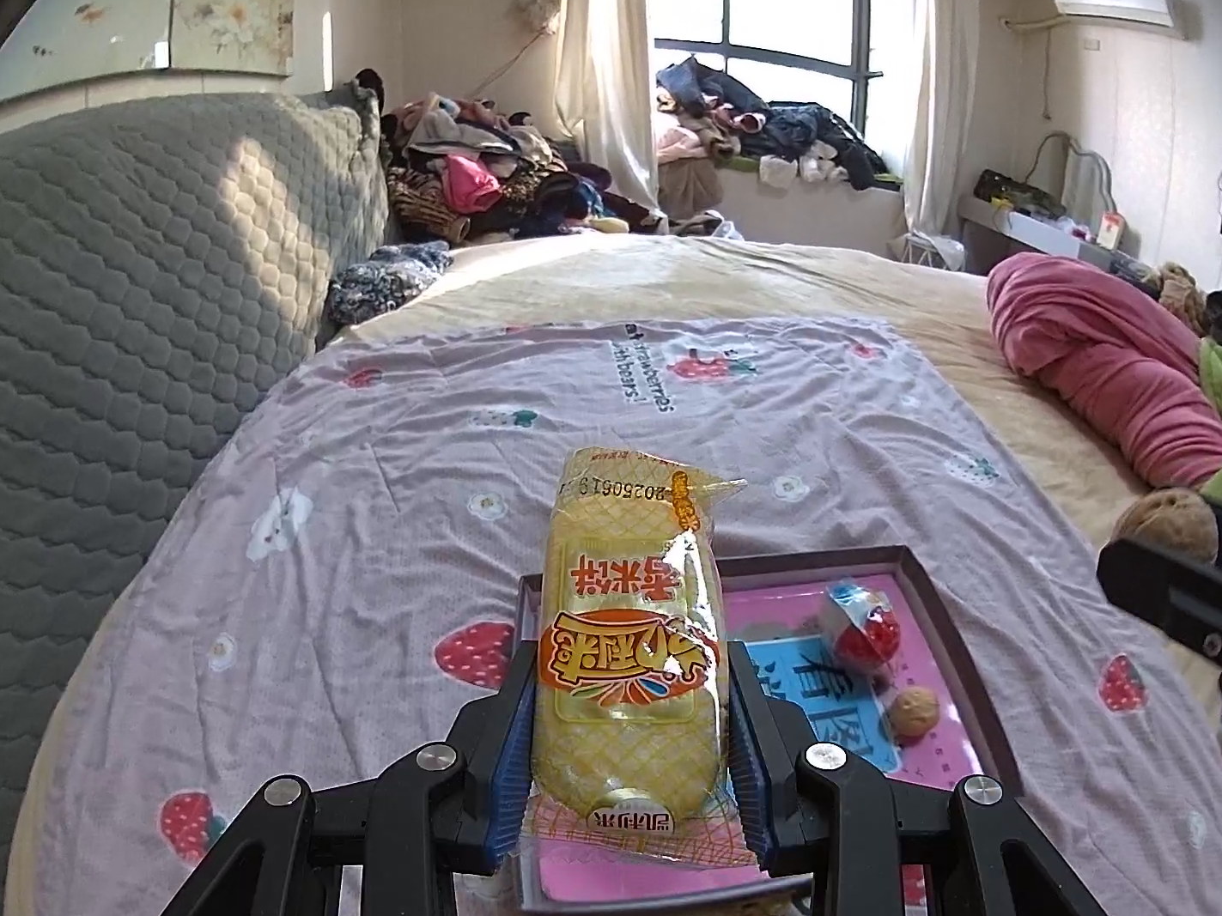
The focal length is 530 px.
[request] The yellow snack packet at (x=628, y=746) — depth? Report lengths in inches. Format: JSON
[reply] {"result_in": 3.6}
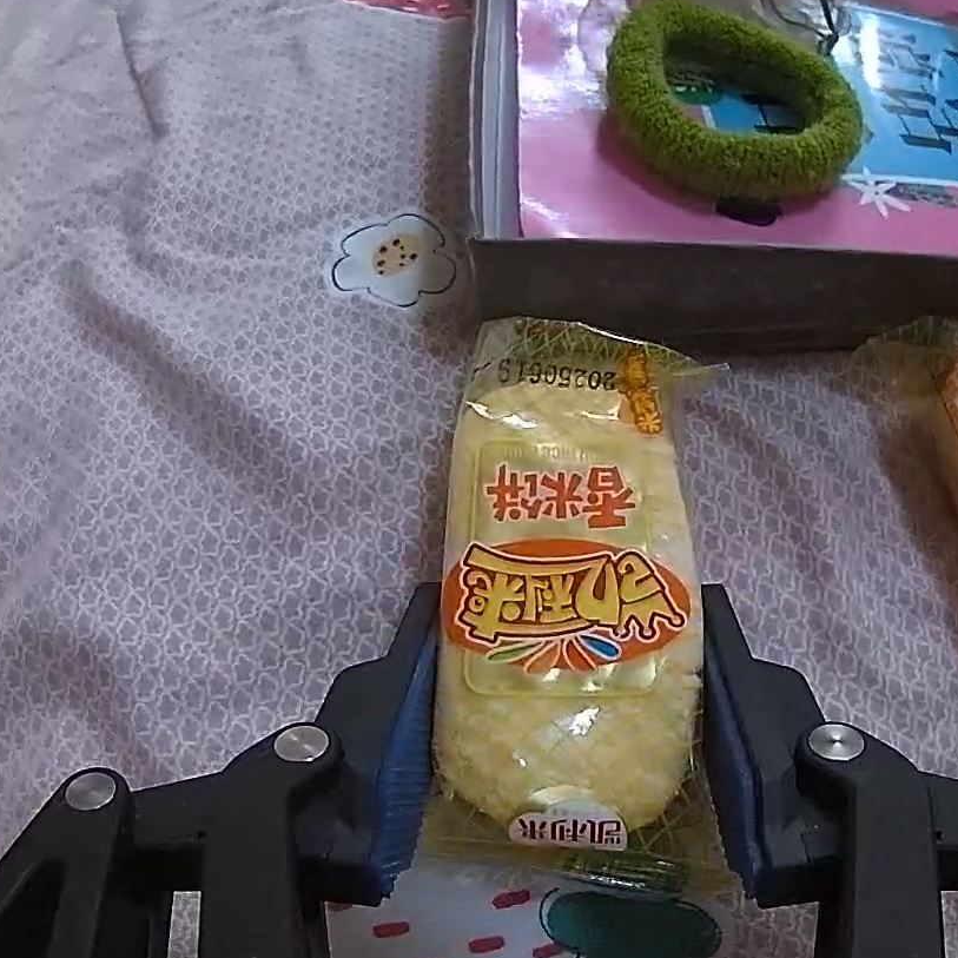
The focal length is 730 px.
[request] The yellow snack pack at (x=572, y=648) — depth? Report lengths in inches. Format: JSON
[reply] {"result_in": 3.9}
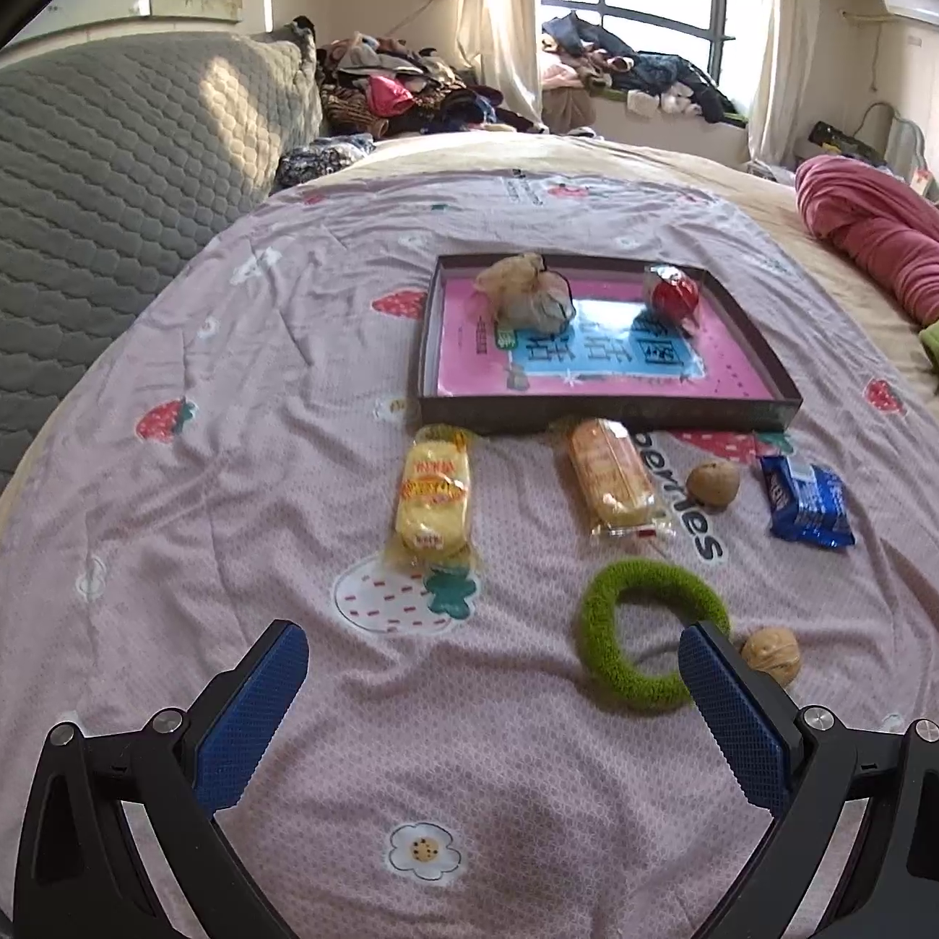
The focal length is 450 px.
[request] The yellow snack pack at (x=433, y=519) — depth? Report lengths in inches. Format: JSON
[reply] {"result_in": 9.0}
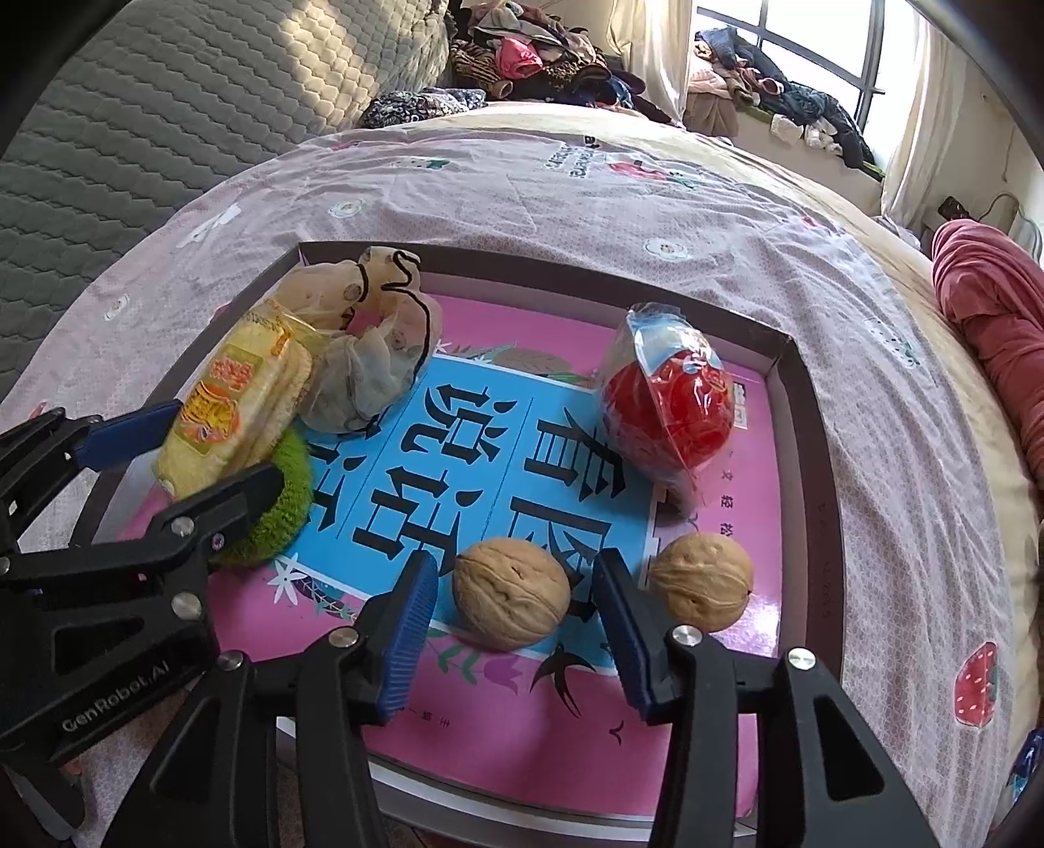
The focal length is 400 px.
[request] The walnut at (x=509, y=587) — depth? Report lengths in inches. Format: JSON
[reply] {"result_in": 4.0}
